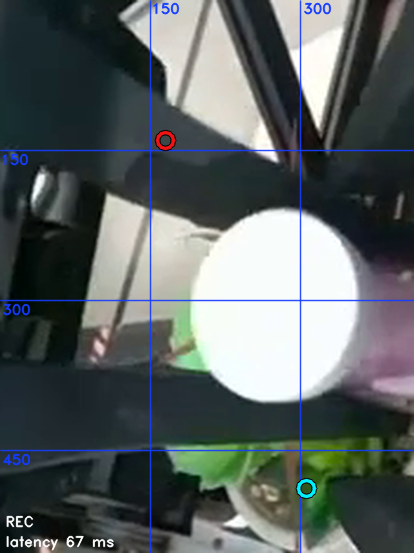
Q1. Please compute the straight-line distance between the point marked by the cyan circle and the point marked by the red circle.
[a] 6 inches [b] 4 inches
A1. a

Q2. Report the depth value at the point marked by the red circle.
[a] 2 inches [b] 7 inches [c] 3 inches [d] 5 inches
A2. d

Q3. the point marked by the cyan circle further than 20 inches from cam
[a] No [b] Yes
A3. a

